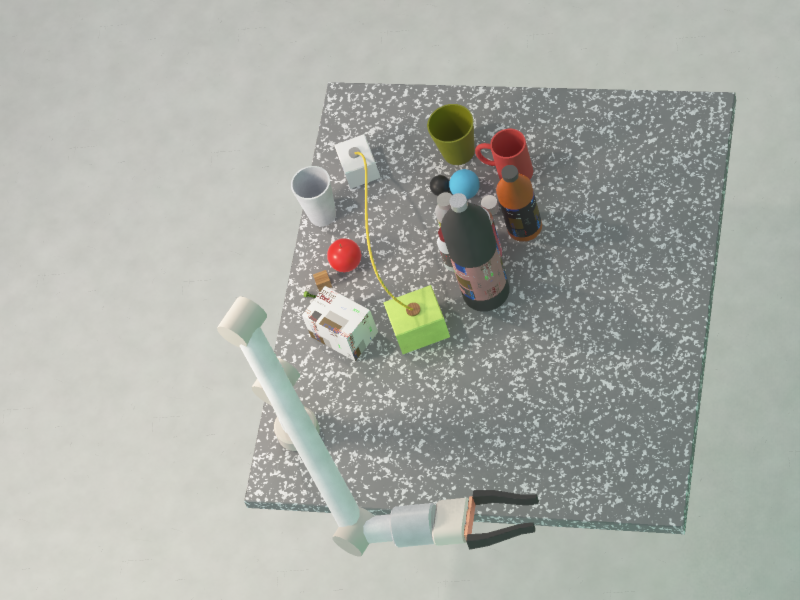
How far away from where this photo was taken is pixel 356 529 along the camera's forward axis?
16.493 ft

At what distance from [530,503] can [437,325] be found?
45.4 cm

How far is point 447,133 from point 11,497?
1444 mm

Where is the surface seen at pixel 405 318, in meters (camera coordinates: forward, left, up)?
(5.301, -0.010, -0.033)

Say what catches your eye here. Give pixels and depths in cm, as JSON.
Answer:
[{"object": "ball", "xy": [439, 185], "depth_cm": 547.5}, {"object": "block", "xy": [322, 280], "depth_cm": 543.0}]

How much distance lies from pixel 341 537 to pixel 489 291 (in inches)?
22.51

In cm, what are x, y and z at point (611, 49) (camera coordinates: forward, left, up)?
(667.0, -48.2, 57.1)

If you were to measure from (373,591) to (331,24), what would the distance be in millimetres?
1474

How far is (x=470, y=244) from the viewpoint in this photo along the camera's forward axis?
5.163 m

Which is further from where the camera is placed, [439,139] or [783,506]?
[783,506]

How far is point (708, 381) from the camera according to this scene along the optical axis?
6188 millimetres

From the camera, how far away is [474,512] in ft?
16.488

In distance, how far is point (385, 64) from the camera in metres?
6.766

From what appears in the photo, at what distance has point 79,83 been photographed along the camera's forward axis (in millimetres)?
6902

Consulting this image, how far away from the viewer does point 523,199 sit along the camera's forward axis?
530.9 cm

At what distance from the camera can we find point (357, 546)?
502.2 cm

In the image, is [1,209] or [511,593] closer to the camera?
[511,593]

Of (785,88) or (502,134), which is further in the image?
(785,88)
